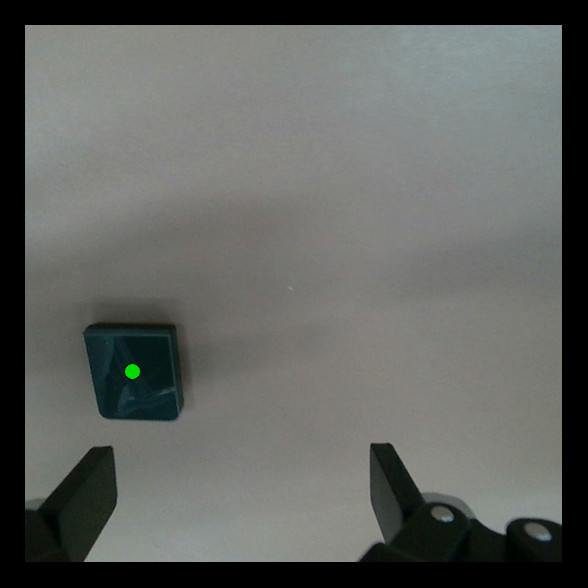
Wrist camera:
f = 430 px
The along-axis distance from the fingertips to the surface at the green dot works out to 7.1 inches.
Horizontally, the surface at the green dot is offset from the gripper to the left.
